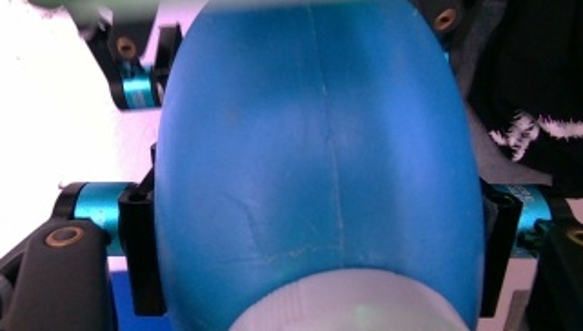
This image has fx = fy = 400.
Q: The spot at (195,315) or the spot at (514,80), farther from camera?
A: The spot at (514,80) lies farther out.
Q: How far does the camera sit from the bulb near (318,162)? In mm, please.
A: Somewhere near 65 mm.
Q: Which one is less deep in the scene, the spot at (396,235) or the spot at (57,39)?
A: The spot at (396,235) sits closer.
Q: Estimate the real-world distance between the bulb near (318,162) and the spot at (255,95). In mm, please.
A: It's about 16 mm.
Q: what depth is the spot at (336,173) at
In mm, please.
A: Close to 64 mm.
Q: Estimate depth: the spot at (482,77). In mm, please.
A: Depth: 401 mm.
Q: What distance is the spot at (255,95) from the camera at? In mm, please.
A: It's about 67 mm away.
